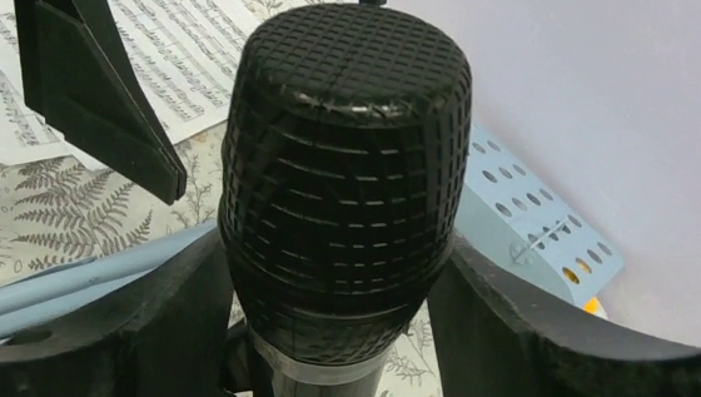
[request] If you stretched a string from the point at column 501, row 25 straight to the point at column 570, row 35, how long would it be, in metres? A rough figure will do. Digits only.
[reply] 0.09
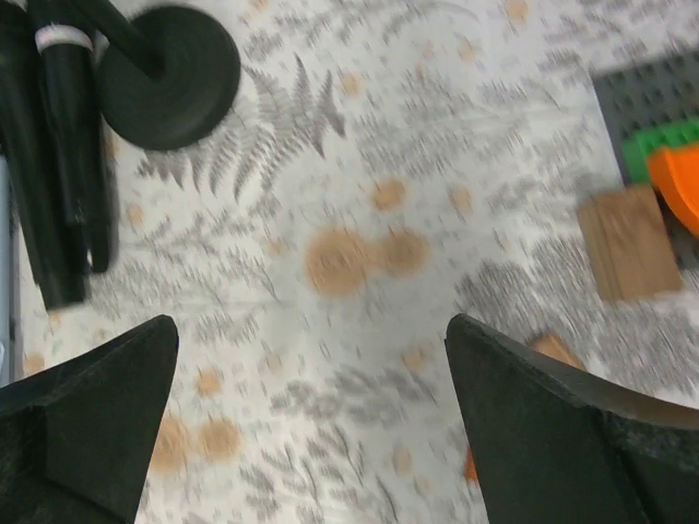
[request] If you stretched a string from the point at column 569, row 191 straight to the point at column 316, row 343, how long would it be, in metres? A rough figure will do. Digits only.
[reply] 0.18
